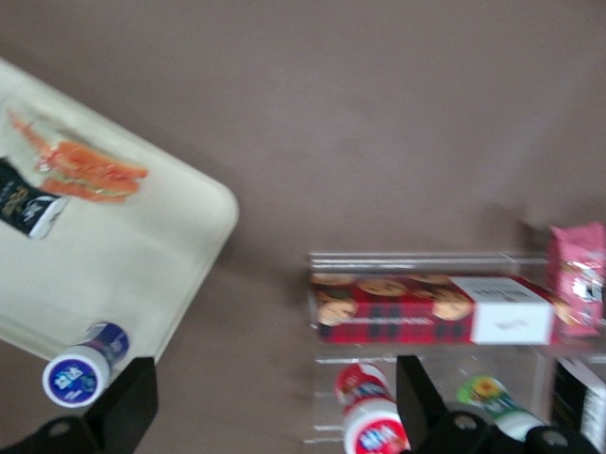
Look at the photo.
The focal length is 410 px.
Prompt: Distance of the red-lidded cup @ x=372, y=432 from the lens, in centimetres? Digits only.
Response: 32.4

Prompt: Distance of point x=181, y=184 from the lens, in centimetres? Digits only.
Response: 44.8

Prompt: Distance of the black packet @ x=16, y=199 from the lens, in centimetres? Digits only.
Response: 41.1

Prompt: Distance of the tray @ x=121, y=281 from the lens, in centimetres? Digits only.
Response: 46.0

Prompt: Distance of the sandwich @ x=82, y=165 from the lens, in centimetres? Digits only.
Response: 42.9

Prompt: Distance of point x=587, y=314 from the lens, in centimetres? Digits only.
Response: 43.7

